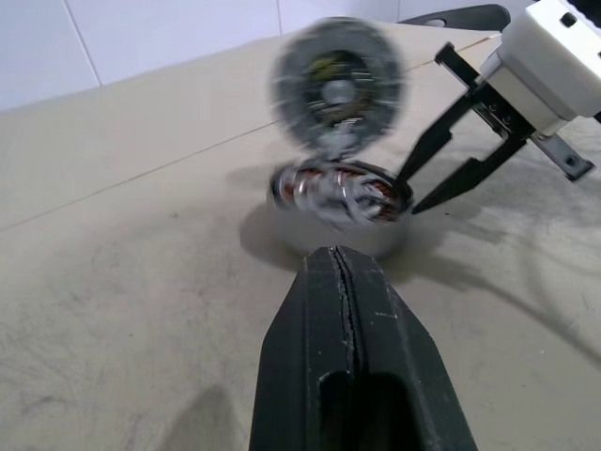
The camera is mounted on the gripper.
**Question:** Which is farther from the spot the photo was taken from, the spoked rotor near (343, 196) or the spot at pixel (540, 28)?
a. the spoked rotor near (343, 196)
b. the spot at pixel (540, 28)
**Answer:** a.

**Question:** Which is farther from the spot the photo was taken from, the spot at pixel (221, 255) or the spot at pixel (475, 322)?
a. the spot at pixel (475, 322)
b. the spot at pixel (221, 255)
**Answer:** b.

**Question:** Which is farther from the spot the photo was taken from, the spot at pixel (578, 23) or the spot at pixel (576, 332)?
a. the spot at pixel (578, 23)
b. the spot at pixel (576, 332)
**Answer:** b.

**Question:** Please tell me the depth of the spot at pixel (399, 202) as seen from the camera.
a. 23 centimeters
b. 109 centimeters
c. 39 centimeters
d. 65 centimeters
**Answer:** a.

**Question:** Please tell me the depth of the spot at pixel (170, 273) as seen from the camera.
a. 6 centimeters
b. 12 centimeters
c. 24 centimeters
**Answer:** c.

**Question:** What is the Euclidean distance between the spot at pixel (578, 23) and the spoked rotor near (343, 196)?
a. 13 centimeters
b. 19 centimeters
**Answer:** a.

